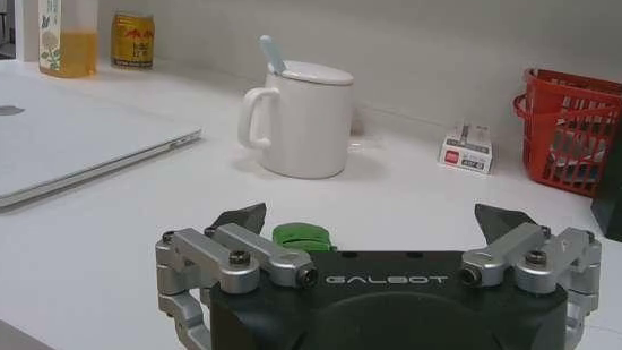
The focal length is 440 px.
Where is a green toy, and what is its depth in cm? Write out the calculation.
Position in the image: (304, 235)
Endpoints: (272, 229), (332, 243)
Size in the image = √((332 − 272)² + (243 − 229)²) = 62 px
Physical size ≈ 3.9 cm
Distance from the camera = focal length × physical size / size in the image = 440 × 3.9 / 62 = 27.7 cm
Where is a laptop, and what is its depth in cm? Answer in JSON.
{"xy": [72, 147], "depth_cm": 36.1}
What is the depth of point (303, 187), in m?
0.393
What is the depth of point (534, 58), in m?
0.632
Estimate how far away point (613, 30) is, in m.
0.591
